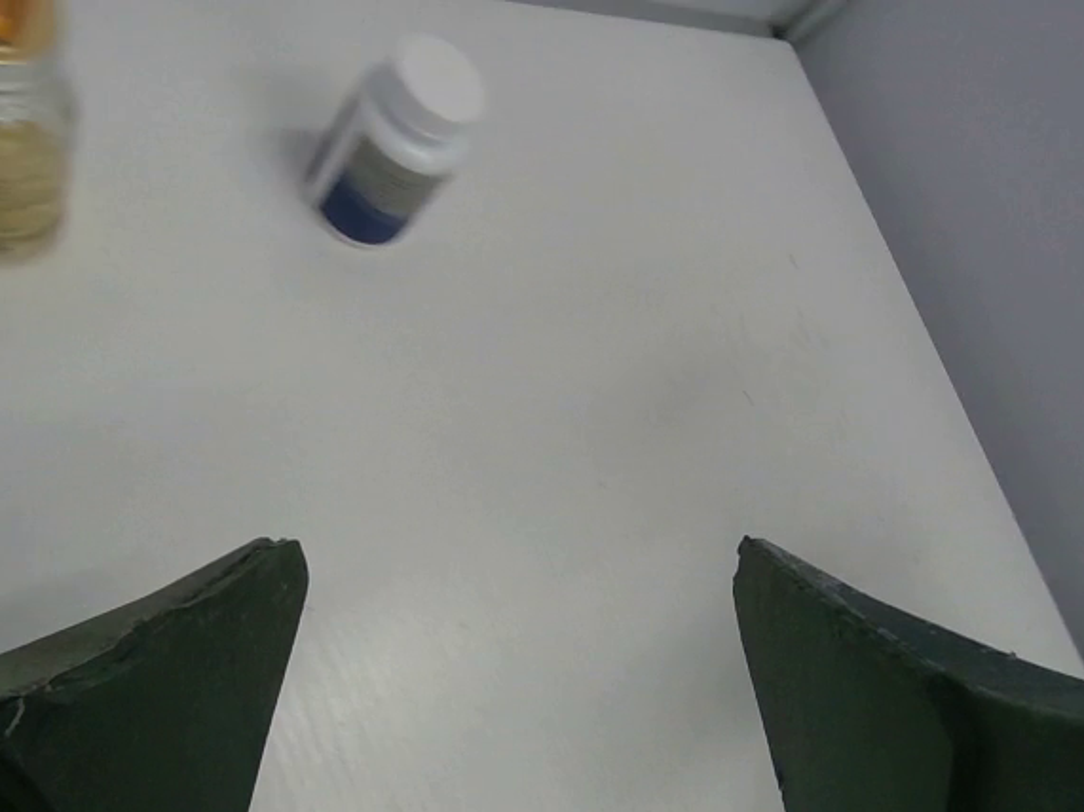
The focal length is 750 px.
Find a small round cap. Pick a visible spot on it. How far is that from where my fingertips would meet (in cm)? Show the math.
Where the fingertips would meet: pixel (513, 553), depth ≈ 14.9 cm
Small round cap: pixel (429, 86), depth ≈ 27.4 cm
Ahead = object depth - fingertip depth = 27.4 - 14.9 = 12.5 cm
Right of the fingertips ≈ -3.1 cm
Down from the fingertips ≈ -15.8 cm
Total distance = √(ahead² + right² + down²) = √(12.5² + (-3.1)² + (-15.8)²) = 20.4 cm
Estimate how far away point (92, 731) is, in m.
0.078
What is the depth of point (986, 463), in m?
0.651
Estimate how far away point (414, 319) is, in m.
0.348
